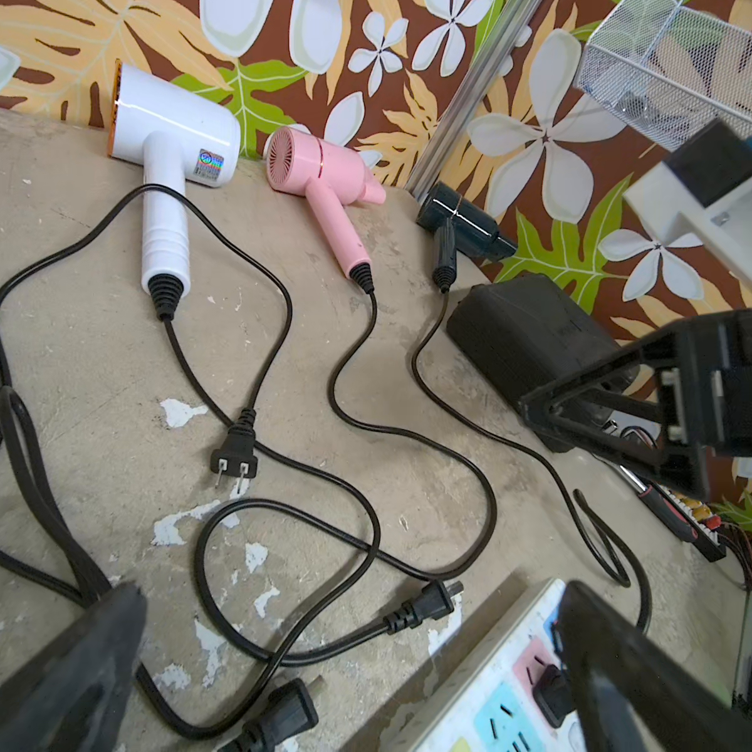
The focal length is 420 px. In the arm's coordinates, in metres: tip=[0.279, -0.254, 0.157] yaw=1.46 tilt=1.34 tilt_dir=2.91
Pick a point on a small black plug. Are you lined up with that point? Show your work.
Small black plug: pixel (550, 693)
Where the gripper would land if it went straight down: (205, 733)
Error right in the image ≈ 0.177 m
Error up in the image ≈ 0.025 m
Image right, in the arm's axes = (cos(yaw), sin(yaw)) = (cos(1.46), sin(1.46)) = (0.111, 0.994)
Image up, in the arm's axes = (-sin(yaw), cos(yaw)) = (-0.994, 0.111)
Move = error right · image right + error up · image up = 0.177 · (0.111, 0.994) + 0.025 · (-0.994, 0.111) = (-0.005, 0.179) m
Target = tip + move = (0.279, -0.254) + (-0.005, 0.179) = (0.274, -0.075) m
Length of the move = √((-0.005)² + 0.179²) = 0.179 m
Lined up (within 0.02 m)? 0.179 ≥ 0.02, so no
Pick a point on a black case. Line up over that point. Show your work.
Black case: pixel (517, 324)
Where the gripper would land if it went straight down: (205, 733)
Error right in the image ≈ 0.232 m
Error up in the image ≈ 0.330 m
Image right, in the arm's axes = (cos(yaw), sin(yaw)) = (cos(1.46), sin(1.46)) = (0.111, 0.994)
Image up, in the arm's axes = (-sin(yaw), cos(yaw)) = (-0.994, 0.111)
Move = error right · image right + error up · image up = 0.232 · (0.111, 0.994) + 0.330 · (-0.994, 0.111) = (-0.302, 0.267) m
Target = tip + move = (0.279, -0.254) + (-0.302, 0.267) = (-0.023, 0.013) m
Length of the move = √((-0.302)² + 0.267²) = 0.403 m
Lined up to begin with (within 0.02 m)? 0.403 ≥ 0.02, so no
